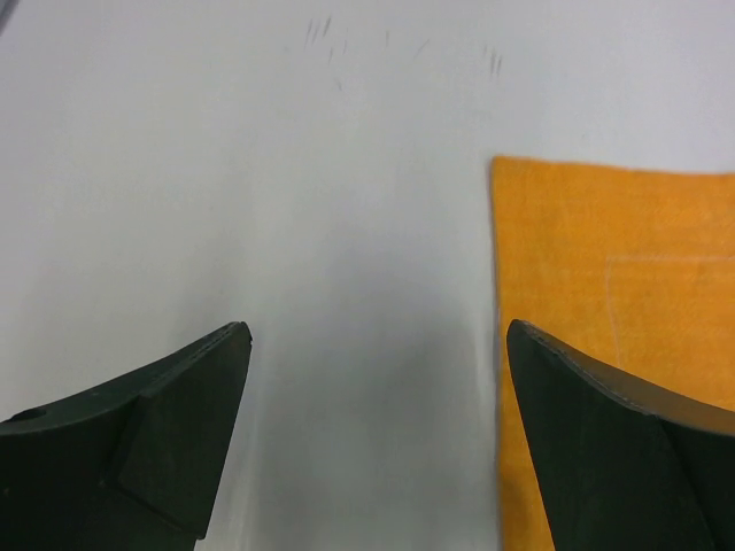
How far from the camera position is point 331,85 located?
21.9 cm

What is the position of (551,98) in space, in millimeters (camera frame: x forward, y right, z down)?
(215, 86, -86)

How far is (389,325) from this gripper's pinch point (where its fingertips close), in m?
0.026

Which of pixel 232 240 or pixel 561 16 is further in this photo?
pixel 561 16

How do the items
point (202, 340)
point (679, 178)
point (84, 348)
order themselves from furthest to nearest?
point (679, 178), point (84, 348), point (202, 340)

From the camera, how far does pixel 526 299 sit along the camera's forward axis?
176 millimetres

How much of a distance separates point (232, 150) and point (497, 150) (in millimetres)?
121

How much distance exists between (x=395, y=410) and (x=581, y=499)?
77 mm

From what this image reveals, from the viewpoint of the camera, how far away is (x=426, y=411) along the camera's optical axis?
16.2 cm

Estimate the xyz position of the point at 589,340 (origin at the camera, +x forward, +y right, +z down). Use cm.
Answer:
(16.9, 8.2, 2.4)

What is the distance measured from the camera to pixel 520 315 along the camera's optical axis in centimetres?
17.4

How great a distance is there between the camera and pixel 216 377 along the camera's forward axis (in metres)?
0.121

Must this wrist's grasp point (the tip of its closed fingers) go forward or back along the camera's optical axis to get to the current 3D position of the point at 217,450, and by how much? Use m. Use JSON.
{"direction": "back", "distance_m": 0.028}

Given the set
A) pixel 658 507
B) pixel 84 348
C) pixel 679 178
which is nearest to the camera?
pixel 658 507

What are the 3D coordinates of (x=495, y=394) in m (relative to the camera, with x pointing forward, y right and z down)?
(0.164, 0.045, 0.043)

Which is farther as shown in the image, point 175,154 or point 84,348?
point 175,154

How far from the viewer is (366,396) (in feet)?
0.540

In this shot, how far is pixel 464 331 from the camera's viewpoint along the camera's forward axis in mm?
173

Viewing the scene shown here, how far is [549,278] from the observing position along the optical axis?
7.06 inches

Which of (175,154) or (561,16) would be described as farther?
(561,16)

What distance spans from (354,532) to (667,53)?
0.264 metres

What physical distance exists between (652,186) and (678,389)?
3.49 inches

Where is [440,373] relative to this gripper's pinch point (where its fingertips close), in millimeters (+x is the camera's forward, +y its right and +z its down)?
(18, 24, 17)

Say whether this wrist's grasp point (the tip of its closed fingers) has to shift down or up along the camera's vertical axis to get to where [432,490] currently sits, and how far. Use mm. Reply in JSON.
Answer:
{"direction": "down", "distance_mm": 54}

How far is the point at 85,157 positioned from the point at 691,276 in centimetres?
26.7

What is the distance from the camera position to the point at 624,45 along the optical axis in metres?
0.228

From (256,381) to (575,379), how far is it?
113 mm
